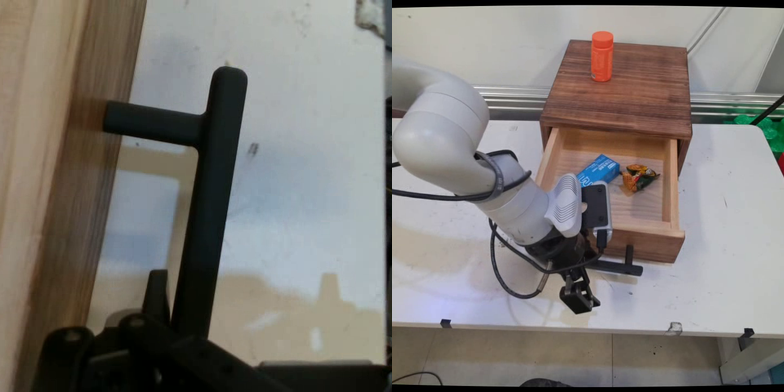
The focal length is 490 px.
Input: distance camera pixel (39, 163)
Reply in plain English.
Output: Measured from the camera, pixel (39, 163) is 109 mm away.
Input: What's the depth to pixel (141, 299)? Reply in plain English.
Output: The camera is separated from pixel (141, 299) by 256 mm.
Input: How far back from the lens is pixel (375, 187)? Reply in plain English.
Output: Measured from the camera, pixel (375, 187) is 265 mm away.
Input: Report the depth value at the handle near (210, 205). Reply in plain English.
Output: Relative to the camera, the handle near (210, 205) sits at a depth of 161 mm.
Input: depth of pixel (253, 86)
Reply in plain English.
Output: Pixel (253, 86) appears at a camera distance of 272 mm.
